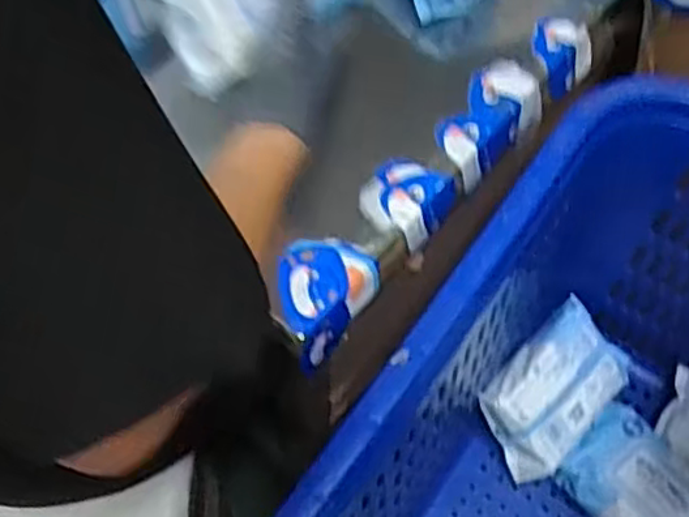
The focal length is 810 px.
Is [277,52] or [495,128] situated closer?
[277,52]

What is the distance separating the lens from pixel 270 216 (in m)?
0.534

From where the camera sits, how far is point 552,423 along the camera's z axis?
81.7cm

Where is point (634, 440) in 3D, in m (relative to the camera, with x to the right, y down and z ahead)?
(0.280, 0.176, 0.802)

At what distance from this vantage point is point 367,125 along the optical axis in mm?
675

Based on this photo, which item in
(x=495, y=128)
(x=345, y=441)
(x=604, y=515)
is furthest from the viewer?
(x=604, y=515)

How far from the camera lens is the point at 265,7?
55.1 cm

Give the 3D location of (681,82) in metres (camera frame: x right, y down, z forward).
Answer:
(0.268, -0.140, 0.662)

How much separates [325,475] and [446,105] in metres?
0.345

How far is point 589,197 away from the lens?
75.9 centimetres

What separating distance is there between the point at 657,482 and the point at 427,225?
37.6 cm

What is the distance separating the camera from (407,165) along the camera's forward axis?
0.611 m

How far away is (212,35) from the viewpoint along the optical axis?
538mm

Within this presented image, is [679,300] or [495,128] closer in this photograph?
[495,128]

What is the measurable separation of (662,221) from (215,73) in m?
0.447

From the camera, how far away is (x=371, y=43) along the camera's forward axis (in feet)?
2.231

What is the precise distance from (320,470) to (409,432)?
0.331 feet

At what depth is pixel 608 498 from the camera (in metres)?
0.790

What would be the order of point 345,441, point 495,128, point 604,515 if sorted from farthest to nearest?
1. point 604,515
2. point 495,128
3. point 345,441

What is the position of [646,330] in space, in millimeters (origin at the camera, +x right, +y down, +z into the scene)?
(318, 76, 875)

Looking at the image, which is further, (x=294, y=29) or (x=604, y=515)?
(x=604, y=515)

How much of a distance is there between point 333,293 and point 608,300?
429 millimetres

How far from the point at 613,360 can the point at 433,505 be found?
0.778ft
